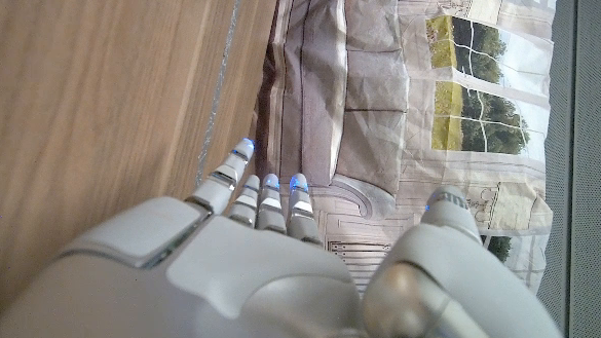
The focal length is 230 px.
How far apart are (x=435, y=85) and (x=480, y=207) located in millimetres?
289

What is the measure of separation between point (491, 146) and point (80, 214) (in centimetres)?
71.7

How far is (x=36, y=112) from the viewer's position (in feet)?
0.332

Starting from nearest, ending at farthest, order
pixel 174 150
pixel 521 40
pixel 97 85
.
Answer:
pixel 97 85, pixel 174 150, pixel 521 40

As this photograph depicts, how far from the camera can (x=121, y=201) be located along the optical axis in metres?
0.164

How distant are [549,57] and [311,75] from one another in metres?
0.712

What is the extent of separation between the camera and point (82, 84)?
0.120 metres

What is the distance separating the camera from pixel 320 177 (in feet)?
1.743

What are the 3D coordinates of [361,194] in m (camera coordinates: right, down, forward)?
(0.152, 0.060, 0.579)

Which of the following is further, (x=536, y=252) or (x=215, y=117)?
(x=536, y=252)

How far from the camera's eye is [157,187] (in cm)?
20.7

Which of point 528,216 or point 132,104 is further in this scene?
point 528,216

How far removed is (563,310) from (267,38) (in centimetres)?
171.1

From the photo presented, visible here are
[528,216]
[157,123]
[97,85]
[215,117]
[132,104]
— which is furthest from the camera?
[528,216]

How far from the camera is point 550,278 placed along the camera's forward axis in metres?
1.136

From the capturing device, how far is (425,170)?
556 millimetres

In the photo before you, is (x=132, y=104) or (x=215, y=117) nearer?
(x=132, y=104)

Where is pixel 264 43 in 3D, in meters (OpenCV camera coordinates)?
(-0.088, -0.281, 0.567)

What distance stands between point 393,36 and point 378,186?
0.381 m

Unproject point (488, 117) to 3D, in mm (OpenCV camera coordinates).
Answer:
(458, -115, 570)

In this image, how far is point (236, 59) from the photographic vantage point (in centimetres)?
36.9

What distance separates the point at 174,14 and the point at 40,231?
165 millimetres

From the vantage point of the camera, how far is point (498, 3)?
70.1cm
